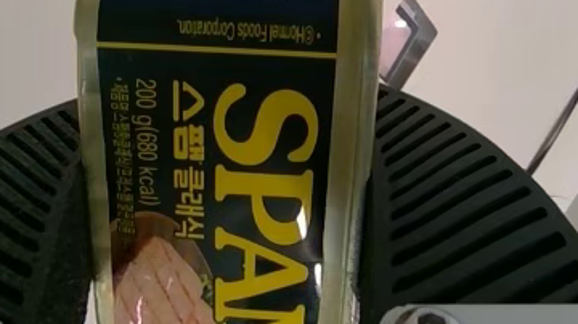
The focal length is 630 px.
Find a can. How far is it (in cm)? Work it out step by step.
Position in the image: (228, 55)
Endpoints: (85, 165), (366, 180)
Size in the image = √((366 - 85)² + (180 - 165)²) = 281 px
Actual size ≈ 4.7 cm
Distance from the camera = focal length × actual size / size in the image = 630 × 4.7 / 281 = 10.5 cm
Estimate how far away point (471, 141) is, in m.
0.108
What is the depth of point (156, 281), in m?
0.110
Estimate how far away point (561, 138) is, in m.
0.748
